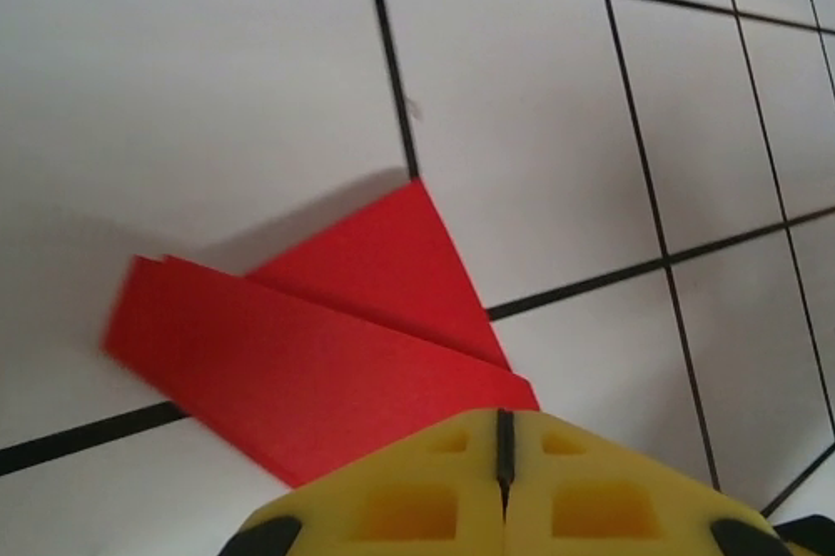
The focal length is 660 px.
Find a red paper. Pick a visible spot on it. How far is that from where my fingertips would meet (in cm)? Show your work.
Where the fingertips would meet: at (506, 444), depth ≈ 9.4 cm
Red paper: at (308, 384), depth ≈ 13.6 cm
Forward = object depth − fingertip depth = 13.6 − 9.4 = 4.2 cm
Right of the fingertips ≈ -4.0 cm
Down from the fingertips ≈ 0.3 cm
Distance = √(forward² + right² + down²) = √(4.2² + (-4.0)² + 0.3²) = 5.8 cm
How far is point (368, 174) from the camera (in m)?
0.16
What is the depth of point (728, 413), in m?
0.24
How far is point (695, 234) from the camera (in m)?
0.25
